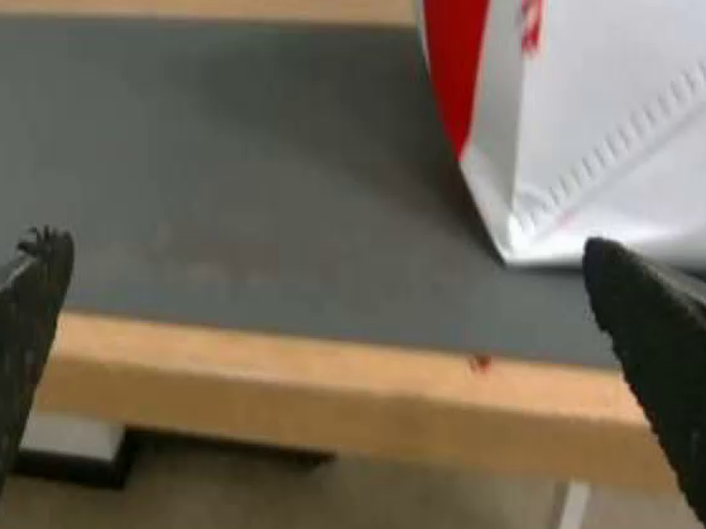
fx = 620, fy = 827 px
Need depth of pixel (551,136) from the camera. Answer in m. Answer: 0.27
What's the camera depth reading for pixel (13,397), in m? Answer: 0.10
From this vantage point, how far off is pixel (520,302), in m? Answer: 0.27
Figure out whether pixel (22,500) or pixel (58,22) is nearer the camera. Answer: pixel (58,22)
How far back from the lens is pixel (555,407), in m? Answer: 0.24
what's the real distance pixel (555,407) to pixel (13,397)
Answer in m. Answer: 0.19
